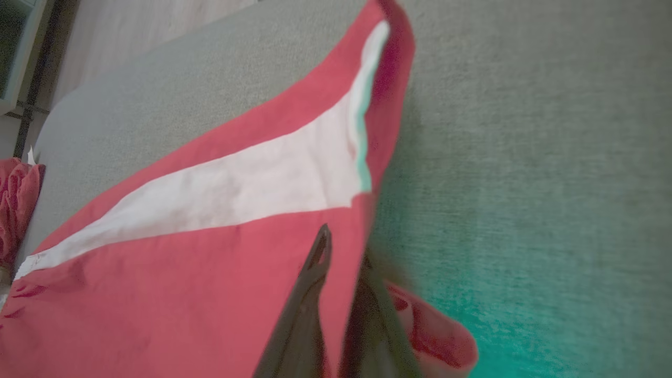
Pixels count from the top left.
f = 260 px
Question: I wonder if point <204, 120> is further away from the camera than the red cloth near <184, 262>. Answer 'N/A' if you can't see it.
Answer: Yes.

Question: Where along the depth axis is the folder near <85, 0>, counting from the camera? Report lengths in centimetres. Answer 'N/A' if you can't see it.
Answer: N/A

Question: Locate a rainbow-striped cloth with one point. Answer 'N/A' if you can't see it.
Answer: N/A

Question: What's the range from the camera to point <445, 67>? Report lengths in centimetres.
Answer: 11.0

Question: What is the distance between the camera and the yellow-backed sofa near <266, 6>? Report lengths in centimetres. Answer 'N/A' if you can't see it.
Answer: N/A

